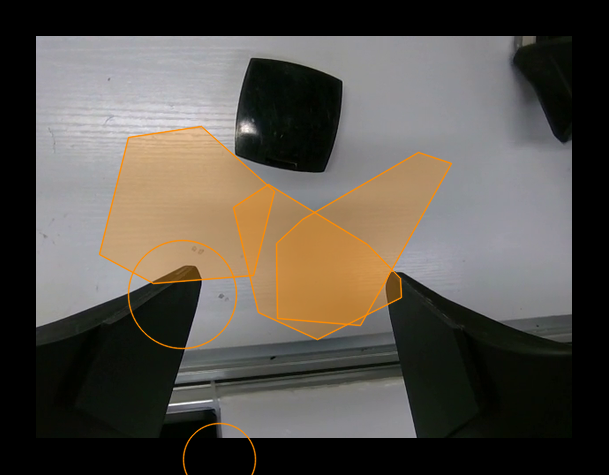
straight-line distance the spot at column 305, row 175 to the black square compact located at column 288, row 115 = 5 cm.
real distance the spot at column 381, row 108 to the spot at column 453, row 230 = 12 cm.
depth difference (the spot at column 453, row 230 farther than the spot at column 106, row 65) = 6 cm.
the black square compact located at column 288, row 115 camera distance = 23 cm.
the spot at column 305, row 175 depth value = 26 cm.
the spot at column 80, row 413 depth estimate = 7 cm.
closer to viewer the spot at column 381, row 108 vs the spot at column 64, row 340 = The spot at column 64, row 340.
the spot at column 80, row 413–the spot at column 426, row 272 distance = 26 cm.
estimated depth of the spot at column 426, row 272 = 29 cm.
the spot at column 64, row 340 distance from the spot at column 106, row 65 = 21 cm.
